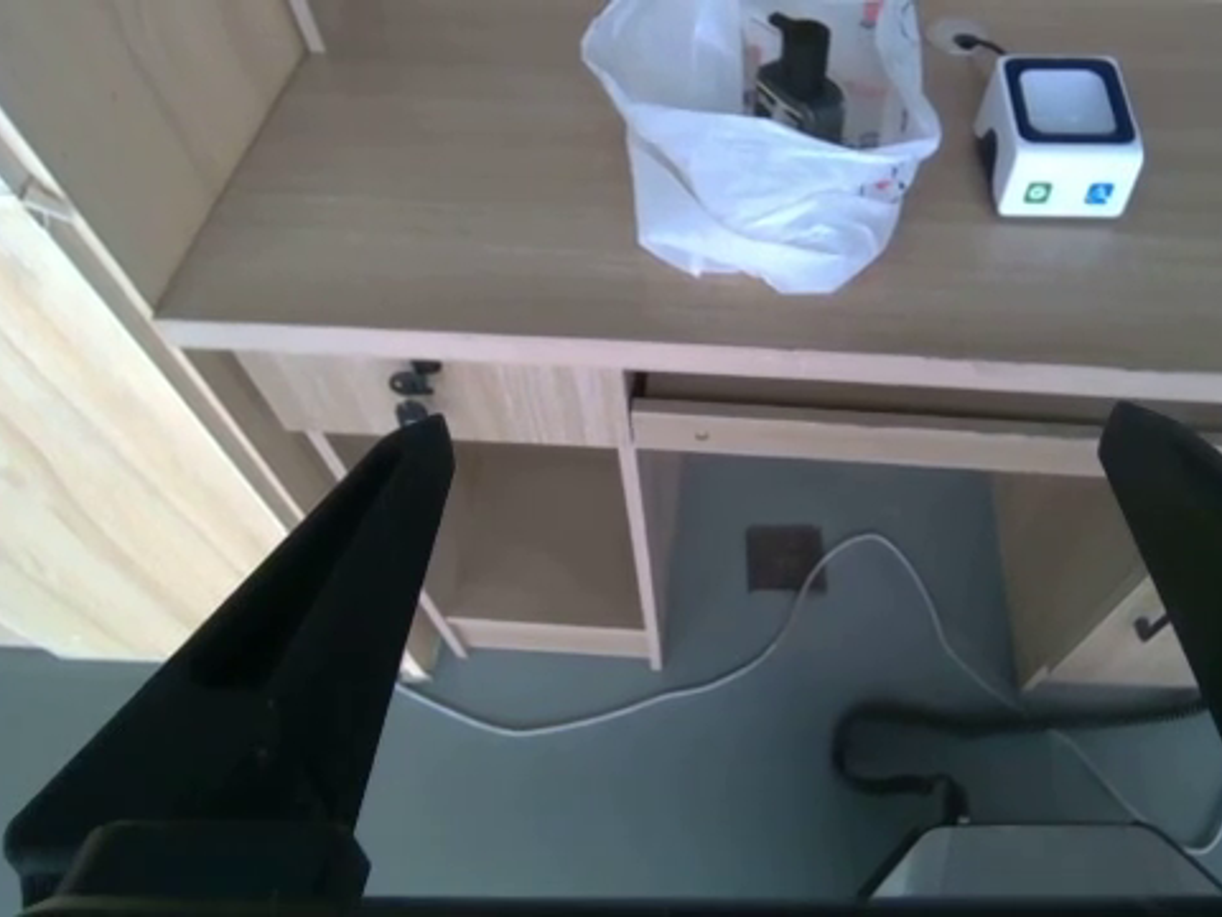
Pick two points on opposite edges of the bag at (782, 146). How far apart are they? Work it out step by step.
True size ~ 20.5 cm
Edge pixels: (630, 146), (938, 146)
Size in pixels = 938 - 630 = 308 px
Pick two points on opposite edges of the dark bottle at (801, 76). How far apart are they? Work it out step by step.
True size ~ 5.1 cm
Edge pixels: (759, 68), (836, 84)
Size in pixels = sqrt((836 - 759)**2 + (84 - 68)**2) = 79 px
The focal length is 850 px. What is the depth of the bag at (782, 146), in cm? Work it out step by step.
Depth = focal length * true size / size in pixels = 850 * 20.5 / 308 = 56.6 cm
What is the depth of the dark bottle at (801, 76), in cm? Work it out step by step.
Depth = focal length * true size / size in pixels = 850 * 5.1 / 79 = 54.9 cm
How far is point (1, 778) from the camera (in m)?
1.081
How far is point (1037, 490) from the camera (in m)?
1.102
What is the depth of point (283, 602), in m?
0.091
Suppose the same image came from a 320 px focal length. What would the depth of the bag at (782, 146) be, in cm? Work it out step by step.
Depth = focal length * true size / size in pixels = 320 * 20.5 / 308 = 21.3 cm
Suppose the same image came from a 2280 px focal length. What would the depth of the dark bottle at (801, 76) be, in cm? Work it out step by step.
Depth = focal length * true size / size in pixels = 2280 * 5.1 / 79 = 147.2 cm
